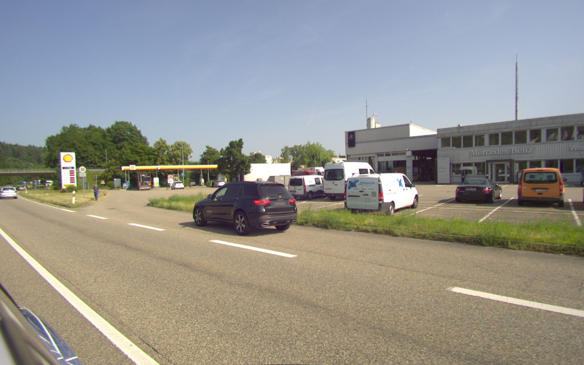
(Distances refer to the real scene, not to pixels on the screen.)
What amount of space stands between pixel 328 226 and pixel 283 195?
3.08 meters

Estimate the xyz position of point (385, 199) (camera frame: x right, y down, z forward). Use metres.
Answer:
(4.02, 0.71, 12.45)

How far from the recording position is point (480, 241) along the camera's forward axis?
778 cm

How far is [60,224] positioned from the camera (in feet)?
42.0

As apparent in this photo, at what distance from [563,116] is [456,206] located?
2364cm

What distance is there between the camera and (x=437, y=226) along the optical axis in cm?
894

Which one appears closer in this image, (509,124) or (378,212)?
(378,212)

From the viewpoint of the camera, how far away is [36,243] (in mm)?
8246

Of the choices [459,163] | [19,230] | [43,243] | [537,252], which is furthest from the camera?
[459,163]

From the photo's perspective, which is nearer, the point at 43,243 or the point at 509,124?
the point at 43,243

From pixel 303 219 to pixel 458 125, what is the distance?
37988 millimetres

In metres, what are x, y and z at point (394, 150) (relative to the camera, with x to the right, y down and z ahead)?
(16.10, -4.51, 45.50)

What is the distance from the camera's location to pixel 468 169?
4294 cm

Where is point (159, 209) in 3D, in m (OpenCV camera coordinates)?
(-8.79, 1.89, 20.87)

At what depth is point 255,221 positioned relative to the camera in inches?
343

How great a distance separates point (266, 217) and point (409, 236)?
420 cm

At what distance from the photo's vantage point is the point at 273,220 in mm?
8357

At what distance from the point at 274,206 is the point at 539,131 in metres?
39.7

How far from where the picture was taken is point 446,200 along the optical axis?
754 inches

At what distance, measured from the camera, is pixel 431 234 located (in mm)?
8569

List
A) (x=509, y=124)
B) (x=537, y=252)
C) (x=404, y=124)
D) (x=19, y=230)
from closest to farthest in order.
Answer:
(x=537, y=252) → (x=19, y=230) → (x=509, y=124) → (x=404, y=124)

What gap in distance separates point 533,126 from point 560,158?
153 inches

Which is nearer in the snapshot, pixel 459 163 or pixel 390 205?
pixel 390 205
